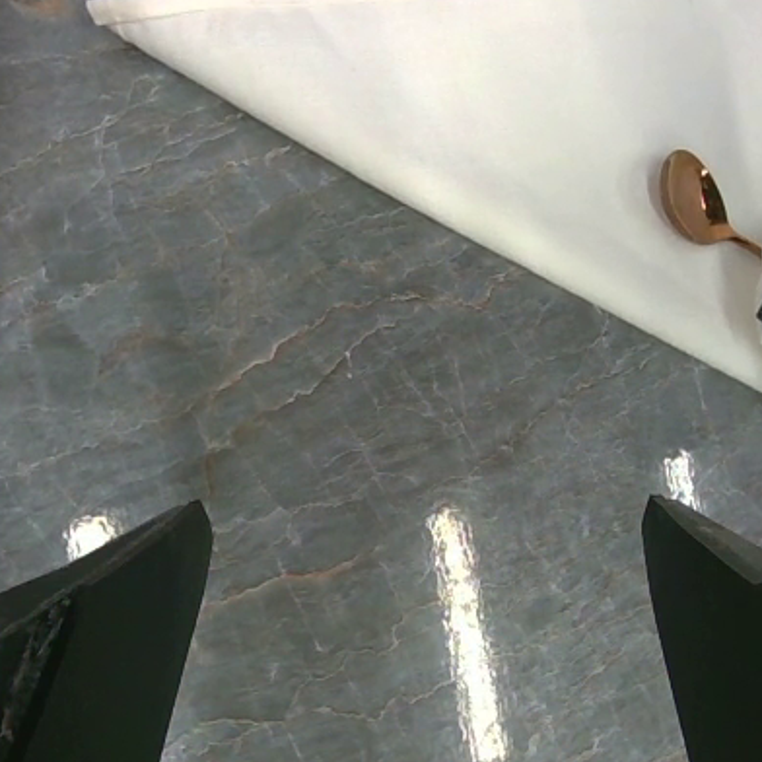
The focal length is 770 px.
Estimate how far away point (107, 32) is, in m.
0.323
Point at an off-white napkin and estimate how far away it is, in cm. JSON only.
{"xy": [514, 96], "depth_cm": 37.2}
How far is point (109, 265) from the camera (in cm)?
31.5
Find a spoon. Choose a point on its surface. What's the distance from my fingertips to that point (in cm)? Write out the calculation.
Where the fingertips would meet: pixel (424, 519), depth ≈ 14.9 cm
Spoon: pixel (691, 199), depth ≈ 37.0 cm
Forward = object depth - fingertip depth = 37.0 - 14.9 = 22.1 cm
Right of the fingertips ≈ 12.7 cm
Down from the fingertips ≈ -12.8 cm
Distance = sqrt(forward^2 + right^2 + down^2) = sqrt(22.1^2 + 12.7^2 + (-12.8)^2) = 28.5 cm
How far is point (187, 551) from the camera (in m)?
0.137
